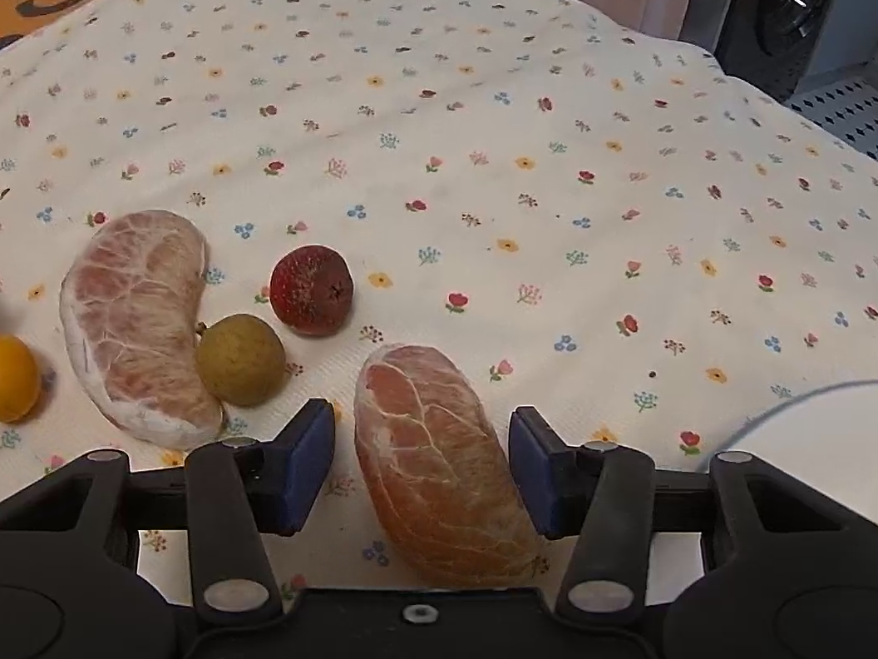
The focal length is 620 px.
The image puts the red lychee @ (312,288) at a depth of 18 centimetres.
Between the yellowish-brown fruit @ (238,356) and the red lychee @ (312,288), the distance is 3 centimetres.
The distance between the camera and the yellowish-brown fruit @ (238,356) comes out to 16 centimetres.
